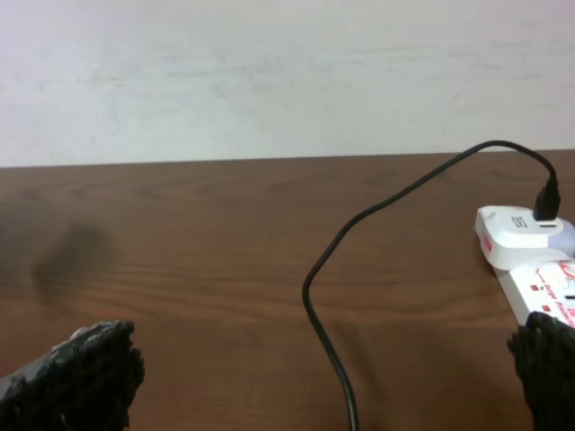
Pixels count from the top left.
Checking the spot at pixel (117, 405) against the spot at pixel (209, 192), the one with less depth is the spot at pixel (117, 405).
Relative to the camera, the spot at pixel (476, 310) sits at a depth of 30.8 centimetres.
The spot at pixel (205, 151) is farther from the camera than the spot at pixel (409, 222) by 21.7 centimetres.
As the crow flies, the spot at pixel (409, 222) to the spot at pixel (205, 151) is 36.4 centimetres.
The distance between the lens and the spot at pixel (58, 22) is 57.3 centimetres.
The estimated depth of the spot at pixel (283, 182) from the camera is 55.5 centimetres.
